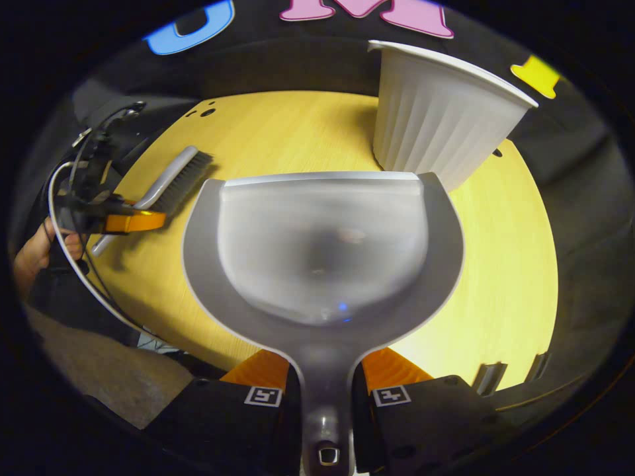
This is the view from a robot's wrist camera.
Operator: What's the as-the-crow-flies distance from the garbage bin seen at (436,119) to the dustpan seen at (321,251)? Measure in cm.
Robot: 20.7
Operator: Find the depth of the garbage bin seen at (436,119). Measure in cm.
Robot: 17.0
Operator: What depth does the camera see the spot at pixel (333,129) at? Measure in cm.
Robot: 37.1
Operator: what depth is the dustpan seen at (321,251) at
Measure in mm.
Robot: 172
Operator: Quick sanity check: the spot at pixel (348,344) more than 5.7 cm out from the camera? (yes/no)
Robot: Yes
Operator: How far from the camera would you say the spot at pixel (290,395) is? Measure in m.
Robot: 0.067
